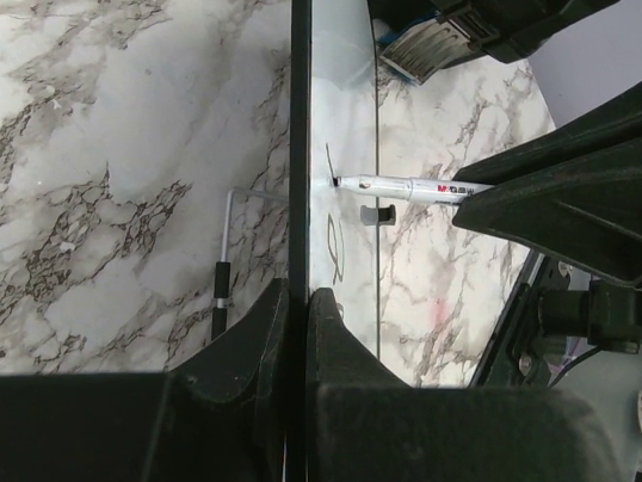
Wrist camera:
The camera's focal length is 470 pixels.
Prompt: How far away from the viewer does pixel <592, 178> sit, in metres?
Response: approx. 0.163 metres

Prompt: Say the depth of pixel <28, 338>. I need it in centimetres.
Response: approx. 26.3 centimetres

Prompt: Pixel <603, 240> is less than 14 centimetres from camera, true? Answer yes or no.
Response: no

